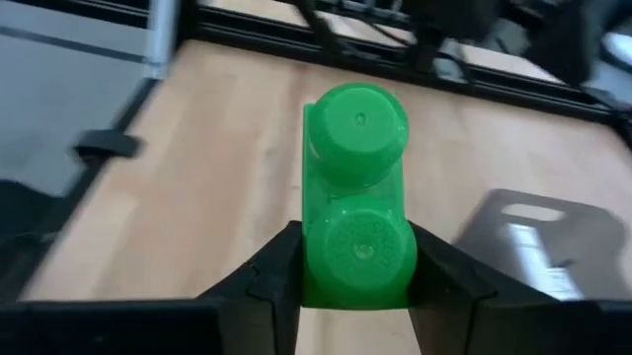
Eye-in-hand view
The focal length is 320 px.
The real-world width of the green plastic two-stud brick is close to 28 mm.
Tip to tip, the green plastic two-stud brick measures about 56 mm.
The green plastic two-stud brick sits 77 mm from the camera.
